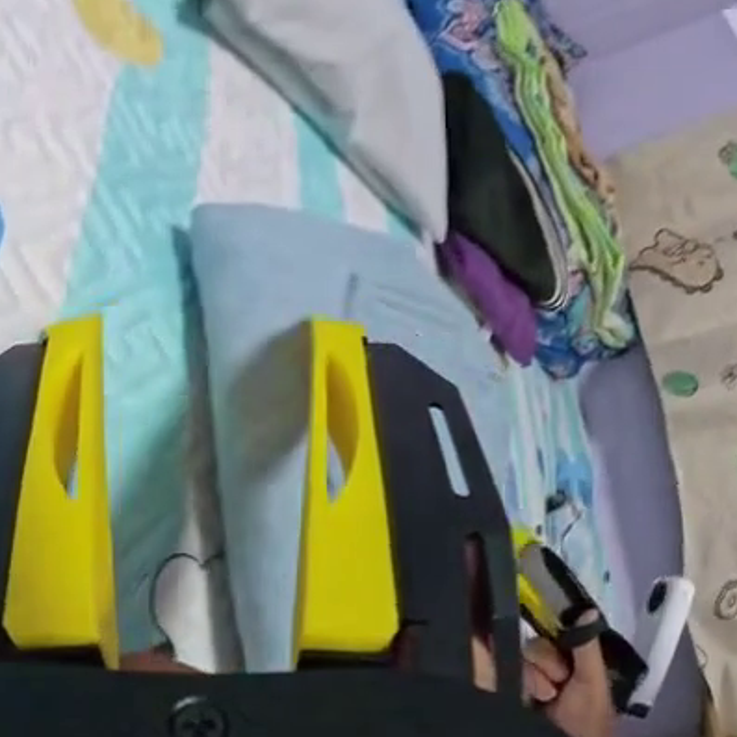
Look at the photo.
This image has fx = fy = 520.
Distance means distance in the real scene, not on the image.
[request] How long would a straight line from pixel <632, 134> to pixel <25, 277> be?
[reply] In the real scene, pixel <632, 134> and pixel <25, 277> are separated by 1627 millimetres, point to point.
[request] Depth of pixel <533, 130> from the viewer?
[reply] Measured from the camera, pixel <533, 130> is 996 millimetres away.
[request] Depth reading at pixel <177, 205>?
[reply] Pixel <177, 205> lies at roughly 224 millimetres from the camera.
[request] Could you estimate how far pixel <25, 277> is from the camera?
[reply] The z-distance from the camera to pixel <25, 277> is 141 millimetres.
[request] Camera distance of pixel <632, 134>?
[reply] Looking through the camera, pixel <632, 134> is about 1353 millimetres away.
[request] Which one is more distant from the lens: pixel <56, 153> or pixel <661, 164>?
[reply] Of pixel <56, 153> and pixel <661, 164>, the more remote from the camera is pixel <661, 164>.
